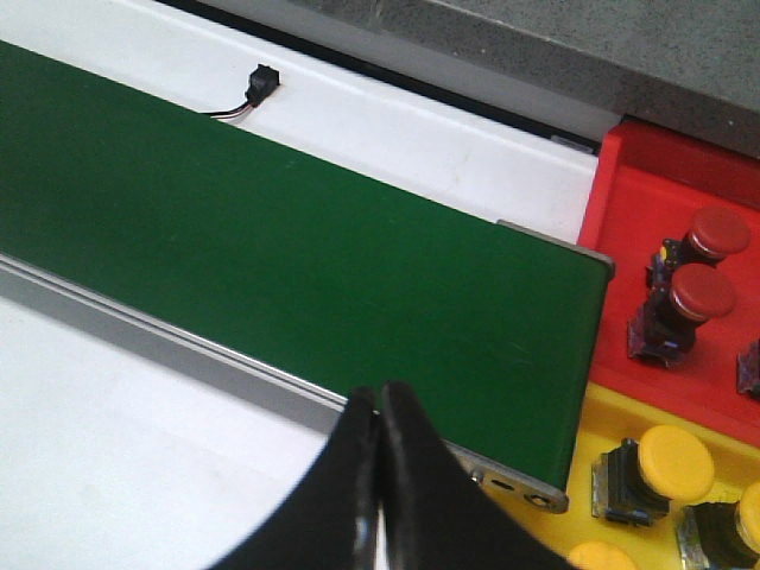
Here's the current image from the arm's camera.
If the camera swivels sideways, in which direction, left or right, does the small black connector @ (265, 80) get centred before it is lost?
(A) left (B) right
(A) left
At a constant speed, which of the small black connector @ (265, 80) or the red button @ (703, 291) would the camera reach sooner if heading straight for it?
(A) the red button (B) the small black connector
(A) the red button
For the slowest grab of the yellow tray @ (613, 416), should the gripper parked at the right or left edge of the picture be used?
(A) right (B) left
(B) left
If someone blew on the red button @ (703, 291) from the side facing away from the middle of the photo, which way would it drift in the image, right or left?
(A) left (B) right
(A) left
Reading the objects left to right like words in a sentence, does the red button @ (703, 291) come before or after the small black connector @ (265, 80)?
(A) after (B) before
(A) after
